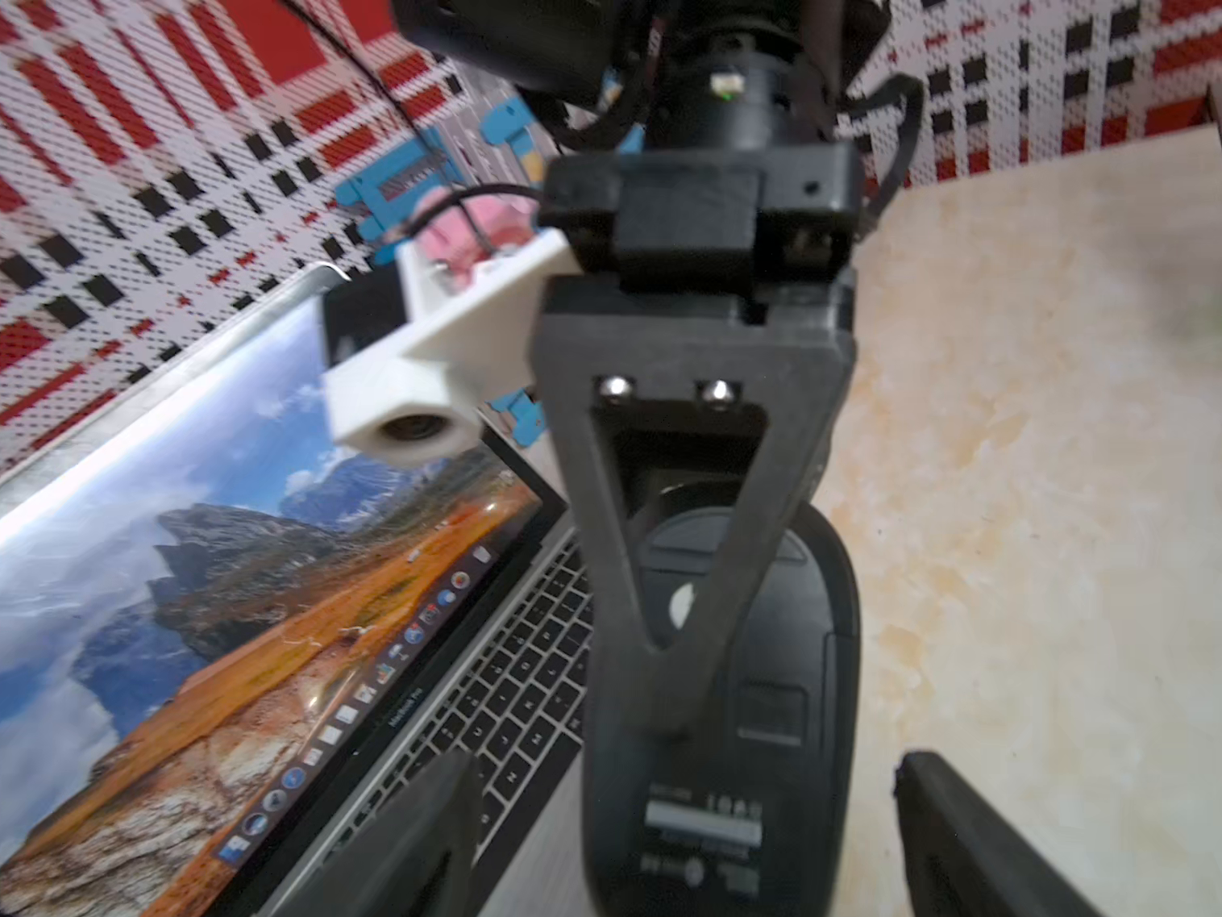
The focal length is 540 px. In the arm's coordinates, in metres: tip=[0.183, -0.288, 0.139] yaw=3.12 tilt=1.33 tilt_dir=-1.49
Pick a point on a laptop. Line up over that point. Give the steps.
Laptop: pixel (217, 619)
Where the gripper would land: (707, 812)
Gap right in the picture ≈ -0.264 m
Gap up in the picture ≈ 0.119 m
Picture right, in the arm's axes = (cos(yaw), sin(yaw)) = (cos(3.12), sin(3.12)) = (-1.000, 0.022)
Picture up, in the arm's axes = (-sin(yaw), cos(yaw)) = (-0.022, -1.000)
Move = gap right * picture right + gap up * picture up = -0.264 * (-1.000, 0.022) + 0.119 * (-0.022, -1.000) = (0.261, -0.125) m
Target = tip + move = (0.183, -0.288) + (0.261, -0.125) = (0.444, -0.413) m
Length of the move = sqrt(0.261^2 + (-0.125)^2) = 0.289 m
Lined up to begin with (within 0.02 m)? 0.289 >= 0.02, so no
